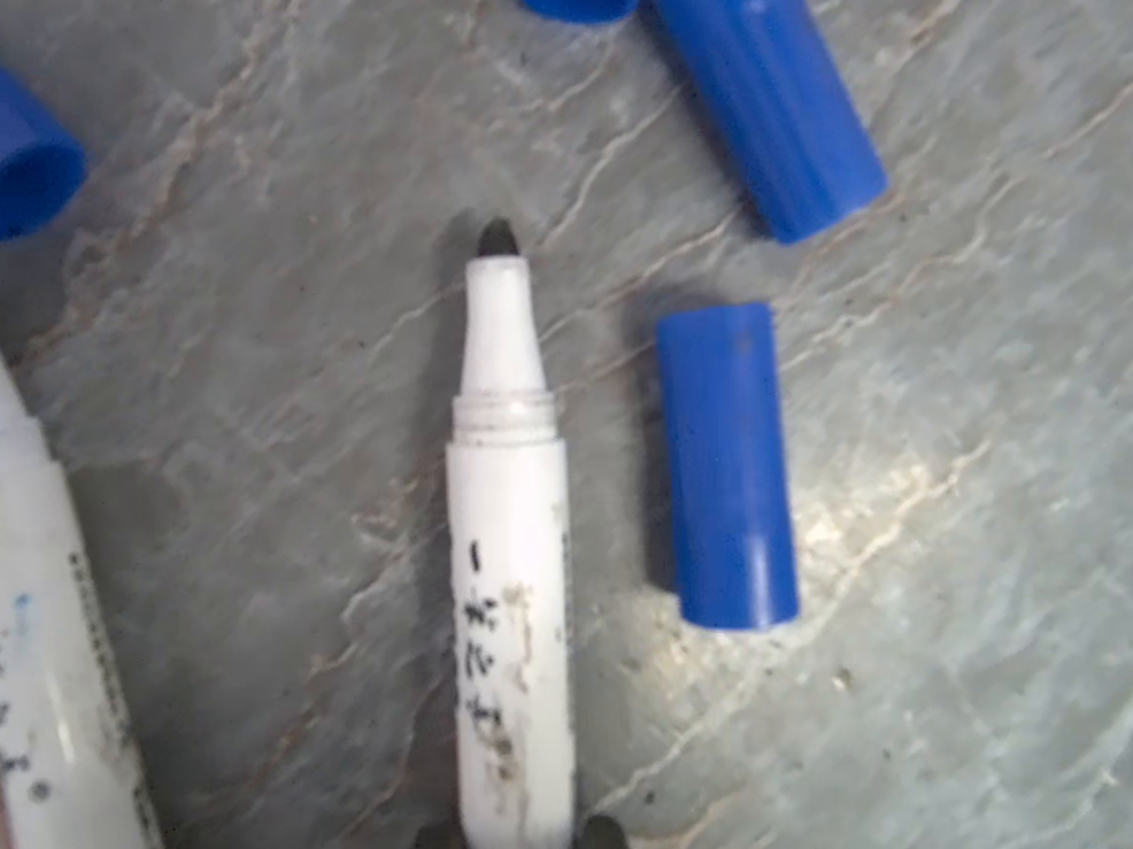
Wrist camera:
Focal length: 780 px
Edge to edge, the blue cap spans 1.3 centimetres.
At full length, the blue cap measures close to 3.4 centimetres.
The desk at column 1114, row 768 lies at roughly 10.5 centimetres from the camera.
